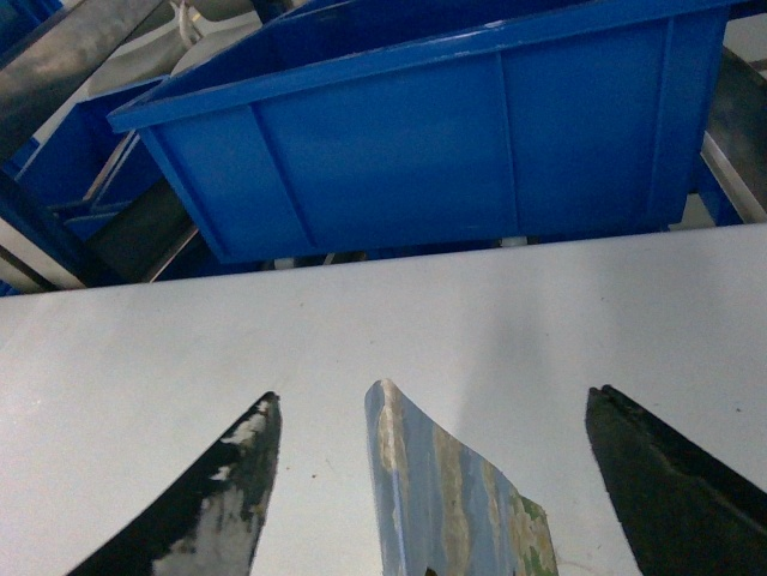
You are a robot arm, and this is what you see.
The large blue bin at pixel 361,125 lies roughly 30.8 centimetres from the fingertips.
